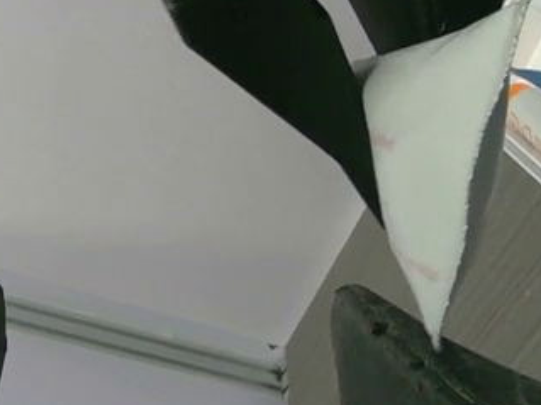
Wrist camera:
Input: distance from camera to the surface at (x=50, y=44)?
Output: 73.2 centimeters
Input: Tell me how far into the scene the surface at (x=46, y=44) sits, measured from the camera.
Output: 73.2 centimeters
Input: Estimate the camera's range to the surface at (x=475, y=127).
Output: 11.5 centimeters
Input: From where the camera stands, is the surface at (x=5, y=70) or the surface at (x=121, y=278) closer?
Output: the surface at (x=5, y=70)
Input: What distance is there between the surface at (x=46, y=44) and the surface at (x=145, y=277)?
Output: 32.5 centimeters
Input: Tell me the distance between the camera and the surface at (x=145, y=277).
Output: 91.8 centimeters
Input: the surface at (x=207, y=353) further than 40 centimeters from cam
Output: yes
